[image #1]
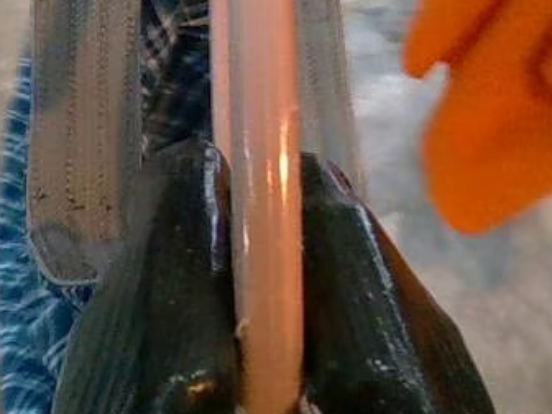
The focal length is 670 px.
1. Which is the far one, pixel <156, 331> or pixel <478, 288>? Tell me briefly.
Pixel <478, 288>, by depth.
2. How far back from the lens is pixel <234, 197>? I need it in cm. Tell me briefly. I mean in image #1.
6.7 centimetres.
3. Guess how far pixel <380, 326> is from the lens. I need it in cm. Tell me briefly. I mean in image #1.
Roughly 6.2 centimetres from the viewpoint.
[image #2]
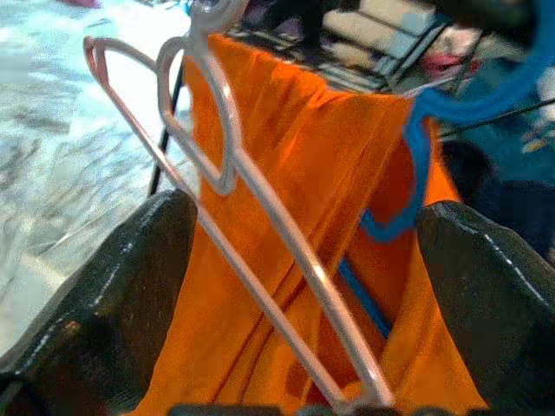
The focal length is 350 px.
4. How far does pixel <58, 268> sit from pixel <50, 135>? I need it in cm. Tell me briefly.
Roughly 50.0 centimetres.
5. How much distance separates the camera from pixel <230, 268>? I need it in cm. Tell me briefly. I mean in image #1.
It's about 6.6 centimetres away.
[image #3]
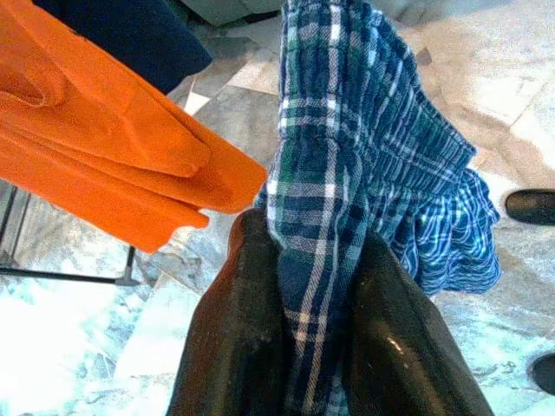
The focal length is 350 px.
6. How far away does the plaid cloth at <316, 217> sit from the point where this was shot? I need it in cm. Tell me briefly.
6.5 centimetres.
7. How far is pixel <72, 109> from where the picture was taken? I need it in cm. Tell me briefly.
Around 46.3 centimetres.
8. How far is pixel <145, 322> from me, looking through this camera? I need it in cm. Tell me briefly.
I'd estimate 100.2 centimetres.
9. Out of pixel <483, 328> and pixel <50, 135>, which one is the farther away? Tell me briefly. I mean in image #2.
The farther one is pixel <50, 135>.
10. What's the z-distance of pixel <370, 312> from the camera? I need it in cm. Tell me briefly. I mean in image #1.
Somewhere near 6.3 centimetres.
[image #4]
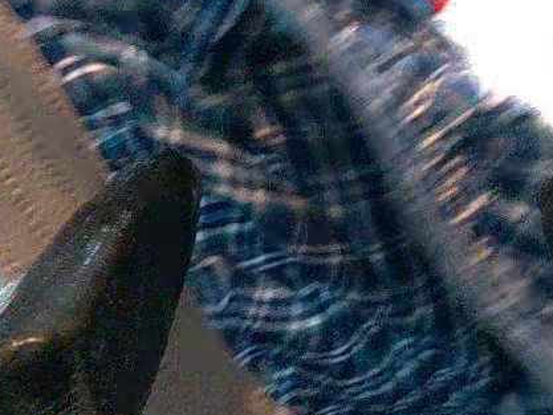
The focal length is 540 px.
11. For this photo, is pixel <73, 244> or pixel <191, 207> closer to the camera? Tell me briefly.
Pixel <73, 244> is closer.
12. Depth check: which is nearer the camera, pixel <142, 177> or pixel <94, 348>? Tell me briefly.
Pixel <94, 348>, it seems.
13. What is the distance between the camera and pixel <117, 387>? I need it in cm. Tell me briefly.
Around 7.1 centimetres.
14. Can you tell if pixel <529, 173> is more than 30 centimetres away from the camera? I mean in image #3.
yes
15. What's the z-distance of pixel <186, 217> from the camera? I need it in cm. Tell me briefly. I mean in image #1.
It's 6.9 centimetres away.
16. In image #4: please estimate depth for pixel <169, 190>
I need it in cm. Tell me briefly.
It's about 8.9 centimetres away.
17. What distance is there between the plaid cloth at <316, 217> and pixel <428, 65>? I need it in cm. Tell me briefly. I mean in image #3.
Roughly 93.2 centimetres in a straight line.
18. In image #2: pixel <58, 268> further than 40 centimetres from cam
yes
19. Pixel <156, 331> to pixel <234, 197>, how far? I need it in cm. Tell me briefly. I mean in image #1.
The distance is about 1.6 centimetres.
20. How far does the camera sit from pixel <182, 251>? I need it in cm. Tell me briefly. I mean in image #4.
Pixel <182, 251> sits about 9.5 centimetres away.
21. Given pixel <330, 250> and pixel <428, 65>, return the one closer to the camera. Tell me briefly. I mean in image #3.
Pixel <330, 250>, by the look of it.
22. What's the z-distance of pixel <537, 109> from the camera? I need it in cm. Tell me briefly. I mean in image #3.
72.5 centimetres, roughly.
